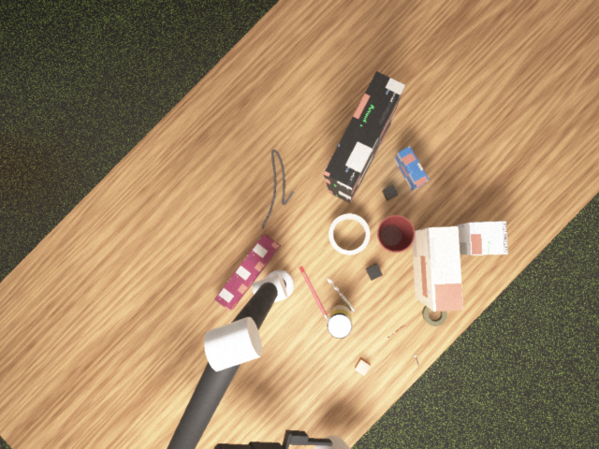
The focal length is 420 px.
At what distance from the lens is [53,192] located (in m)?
1.83

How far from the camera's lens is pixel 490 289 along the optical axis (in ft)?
3.15

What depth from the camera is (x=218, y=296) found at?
0.99 m

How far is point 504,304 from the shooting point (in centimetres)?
160.1

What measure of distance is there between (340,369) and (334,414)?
10.5 centimetres

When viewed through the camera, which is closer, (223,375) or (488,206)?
(223,375)

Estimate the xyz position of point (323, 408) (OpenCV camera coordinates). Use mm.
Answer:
(57, 434, 990)

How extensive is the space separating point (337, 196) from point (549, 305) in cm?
112.5

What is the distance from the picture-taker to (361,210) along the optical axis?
1.00 meters

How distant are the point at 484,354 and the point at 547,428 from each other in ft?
1.20

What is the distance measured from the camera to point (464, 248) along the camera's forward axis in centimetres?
89.4

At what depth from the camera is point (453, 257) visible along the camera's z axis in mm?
771

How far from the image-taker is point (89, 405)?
105.2 cm

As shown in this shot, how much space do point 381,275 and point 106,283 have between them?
26.35 inches

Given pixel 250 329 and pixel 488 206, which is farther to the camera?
pixel 488 206

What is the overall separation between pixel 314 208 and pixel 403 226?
220mm

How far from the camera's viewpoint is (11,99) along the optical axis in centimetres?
187.2

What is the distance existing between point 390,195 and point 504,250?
27.4 centimetres

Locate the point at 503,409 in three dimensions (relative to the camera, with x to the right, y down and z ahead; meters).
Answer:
(0.791, 0.719, 1.580)

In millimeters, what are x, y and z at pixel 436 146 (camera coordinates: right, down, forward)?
(331, -189, 993)
